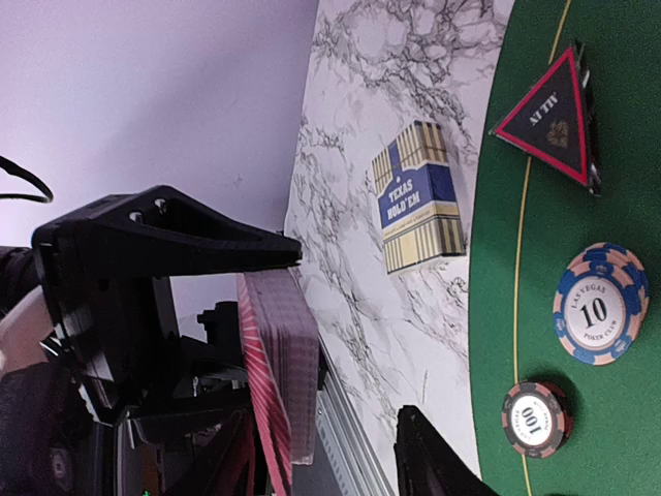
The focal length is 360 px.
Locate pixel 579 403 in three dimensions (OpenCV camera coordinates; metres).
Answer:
(0.115, 0.071, 0.119)

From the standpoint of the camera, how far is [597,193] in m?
0.11

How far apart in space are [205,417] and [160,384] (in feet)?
0.10

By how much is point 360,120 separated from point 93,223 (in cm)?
28.1

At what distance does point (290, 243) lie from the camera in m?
0.14

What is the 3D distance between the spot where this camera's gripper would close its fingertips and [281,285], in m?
0.05

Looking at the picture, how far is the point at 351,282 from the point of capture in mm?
359

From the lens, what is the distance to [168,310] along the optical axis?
177mm

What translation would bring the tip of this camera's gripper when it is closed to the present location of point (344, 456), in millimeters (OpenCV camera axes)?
(25, 199, 280)

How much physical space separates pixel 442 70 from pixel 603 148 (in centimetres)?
13.1

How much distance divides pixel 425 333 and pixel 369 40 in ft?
0.89

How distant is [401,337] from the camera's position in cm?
27.0

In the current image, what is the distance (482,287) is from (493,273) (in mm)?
12

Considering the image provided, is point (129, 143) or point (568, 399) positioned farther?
point (129, 143)

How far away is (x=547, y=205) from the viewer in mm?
143

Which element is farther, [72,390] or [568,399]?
[568,399]

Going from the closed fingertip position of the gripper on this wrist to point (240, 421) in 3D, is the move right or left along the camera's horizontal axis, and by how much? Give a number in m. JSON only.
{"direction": "left", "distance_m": 0.023}

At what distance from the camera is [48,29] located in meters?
0.35

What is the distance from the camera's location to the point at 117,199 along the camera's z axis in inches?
5.34

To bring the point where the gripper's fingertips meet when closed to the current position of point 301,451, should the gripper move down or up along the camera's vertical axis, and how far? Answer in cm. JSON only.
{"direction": "down", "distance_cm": 1.8}

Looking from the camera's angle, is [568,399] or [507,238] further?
[507,238]

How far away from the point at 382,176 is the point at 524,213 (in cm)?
12.0

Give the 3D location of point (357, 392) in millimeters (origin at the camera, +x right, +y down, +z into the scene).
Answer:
(37, 151, 346)

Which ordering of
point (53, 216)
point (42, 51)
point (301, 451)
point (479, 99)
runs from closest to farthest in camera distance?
point (301, 451)
point (479, 99)
point (42, 51)
point (53, 216)

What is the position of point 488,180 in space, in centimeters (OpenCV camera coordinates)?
(9.2, -3.6, 18.1)

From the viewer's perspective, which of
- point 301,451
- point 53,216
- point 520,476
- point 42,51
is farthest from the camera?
point 53,216

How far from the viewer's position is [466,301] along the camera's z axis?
0.661ft
